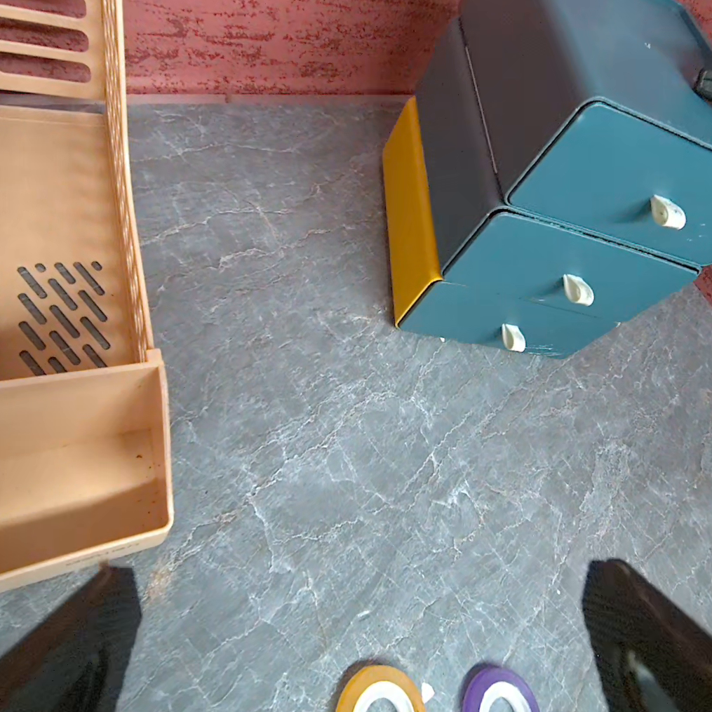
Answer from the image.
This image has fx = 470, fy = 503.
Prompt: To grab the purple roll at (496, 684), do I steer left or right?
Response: Right.

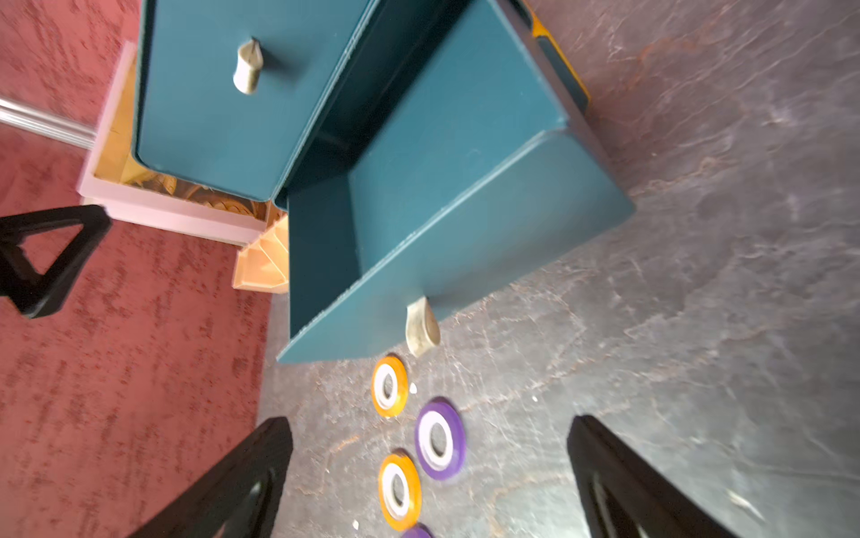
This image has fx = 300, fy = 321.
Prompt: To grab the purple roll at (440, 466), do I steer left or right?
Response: Right.

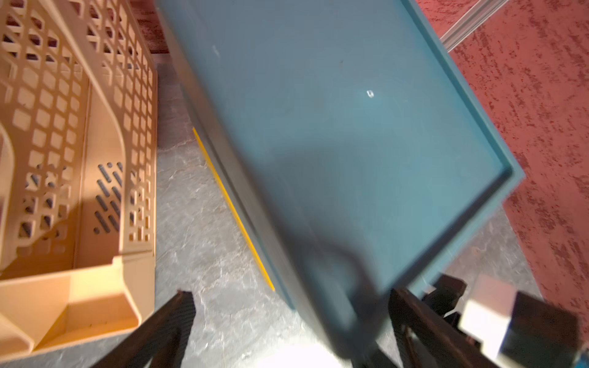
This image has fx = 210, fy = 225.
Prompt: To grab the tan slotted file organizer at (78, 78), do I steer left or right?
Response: Left.

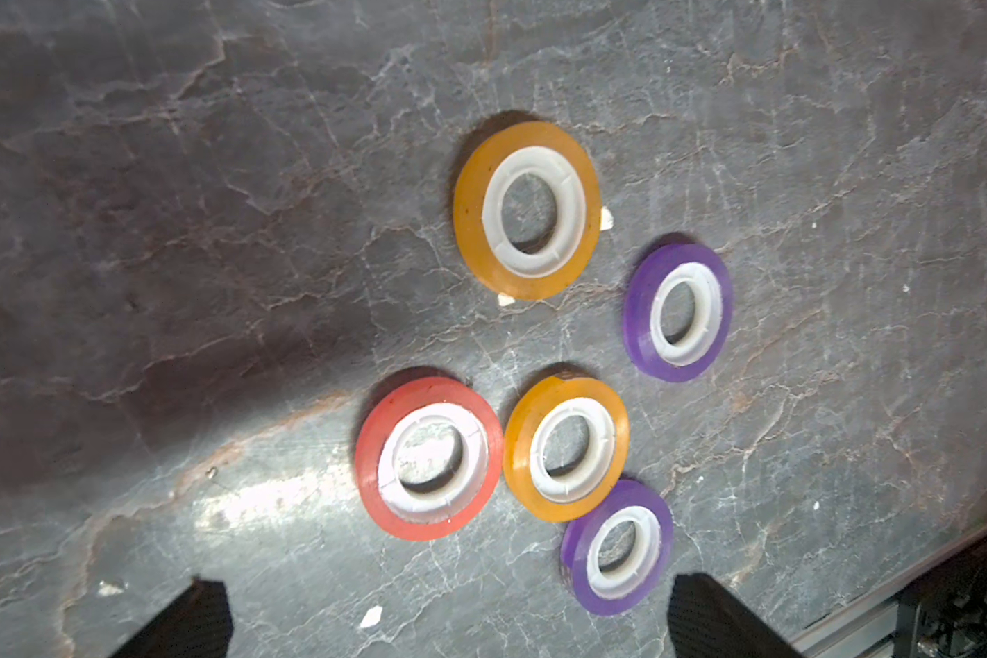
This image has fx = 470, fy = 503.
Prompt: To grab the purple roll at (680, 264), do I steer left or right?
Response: Right.

